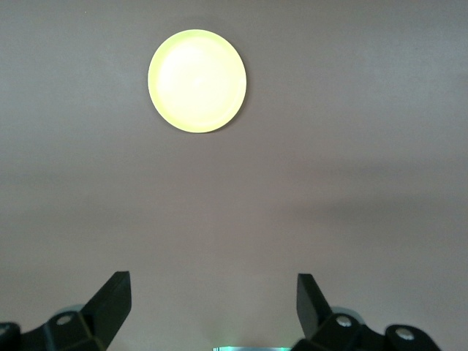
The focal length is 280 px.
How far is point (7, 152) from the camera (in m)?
0.590
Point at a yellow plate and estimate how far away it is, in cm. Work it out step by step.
Pixel: (197, 80)
Edge pixels: (197, 29), (197, 132)
Size in the image = 132 − 29 = 103 px
Physical size ≈ 18.5 cm
Distance from the camera = focal length × physical size ÷ size in the image = 280 × 18.5 ÷ 103 = 50.3 cm
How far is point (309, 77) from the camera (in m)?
0.533
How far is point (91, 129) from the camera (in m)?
0.572
